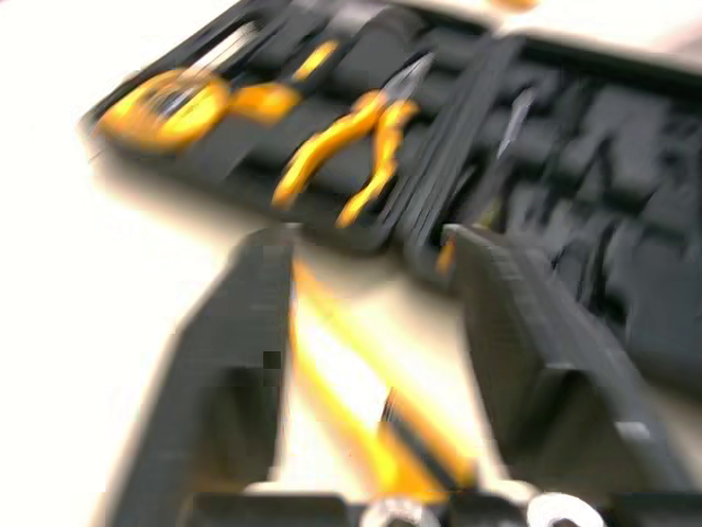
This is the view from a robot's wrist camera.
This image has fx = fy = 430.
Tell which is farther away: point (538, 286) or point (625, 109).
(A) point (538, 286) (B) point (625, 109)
(B)
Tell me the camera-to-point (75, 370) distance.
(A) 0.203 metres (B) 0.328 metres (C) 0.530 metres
(A)
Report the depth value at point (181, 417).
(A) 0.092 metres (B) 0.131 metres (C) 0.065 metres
(C)
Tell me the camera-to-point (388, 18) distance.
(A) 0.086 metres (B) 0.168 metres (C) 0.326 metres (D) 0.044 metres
(C)
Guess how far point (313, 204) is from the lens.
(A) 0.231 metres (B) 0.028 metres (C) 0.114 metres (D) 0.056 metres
(A)
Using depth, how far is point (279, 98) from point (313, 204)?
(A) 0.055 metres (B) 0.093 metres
(B)
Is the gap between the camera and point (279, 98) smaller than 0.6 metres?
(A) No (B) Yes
(B)
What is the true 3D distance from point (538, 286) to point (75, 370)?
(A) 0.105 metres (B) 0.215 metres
(B)
